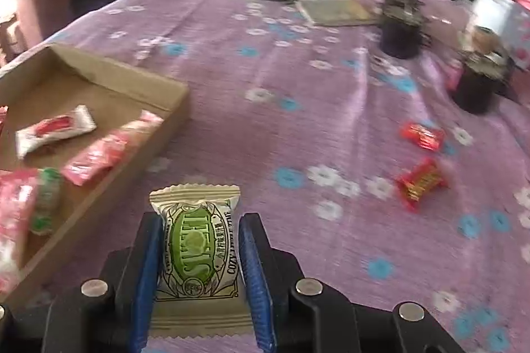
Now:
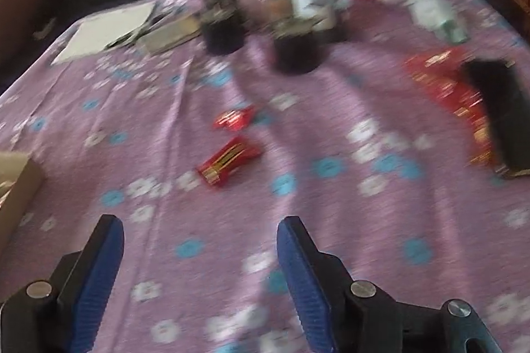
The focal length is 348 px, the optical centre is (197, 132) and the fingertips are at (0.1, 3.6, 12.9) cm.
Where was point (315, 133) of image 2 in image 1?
[490, 182]
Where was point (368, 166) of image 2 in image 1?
[528, 233]
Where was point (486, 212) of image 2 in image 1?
out of view
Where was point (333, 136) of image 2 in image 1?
[504, 191]
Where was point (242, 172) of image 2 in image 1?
[429, 198]
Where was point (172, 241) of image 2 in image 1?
[363, 255]
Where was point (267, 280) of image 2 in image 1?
[456, 323]
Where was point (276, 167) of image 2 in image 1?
[462, 205]
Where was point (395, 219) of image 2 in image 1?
out of view
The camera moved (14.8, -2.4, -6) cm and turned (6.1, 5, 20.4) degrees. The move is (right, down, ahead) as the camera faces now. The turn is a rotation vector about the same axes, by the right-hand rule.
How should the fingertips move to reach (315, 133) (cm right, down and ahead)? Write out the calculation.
Same point in image 1: (490, 182)
Lens distortion: too large to triangulate
Estimated depth: about 32.3 cm
Right of the camera: about 11.4 cm
Down from the camera: about 0.2 cm
From the fingertips = (right, down, depth) - fingertips = (11.4, 0.2, 32.3) - (0.1, 3.6, 12.9) = (11.3, -3.4, 19.4) cm
Between the fingers? no
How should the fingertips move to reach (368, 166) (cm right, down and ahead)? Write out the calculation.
Same point in image 1: (528, 233)
Lens distortion: too large to triangulate
Estimated depth: about 27.4 cm
Right of the camera: about 14.7 cm
Down from the camera: about 3.0 cm
From the fingertips = (right, down, depth) - fingertips = (14.7, 3.0, 27.4) - (0.1, 3.6, 12.9) = (14.6, -0.6, 14.5) cm
Between the fingers? no
